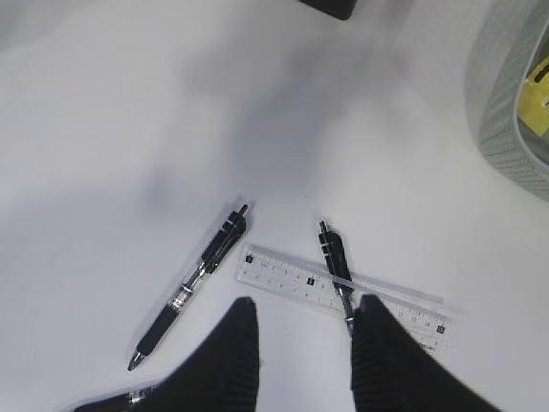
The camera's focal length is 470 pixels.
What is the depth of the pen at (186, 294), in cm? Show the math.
Real size ≈ 14.5 cm
Endpoints: (134, 368), (248, 208)
Size in pixels = √((248 - 134)² + (368 - 208)²) = 196 px
Distance from the camera = focal length × real size / size in pixels = 470 × 14.5 / 196 = 34.8 cm
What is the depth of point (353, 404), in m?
0.355
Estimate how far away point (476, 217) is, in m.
0.362
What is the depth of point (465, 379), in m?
0.356
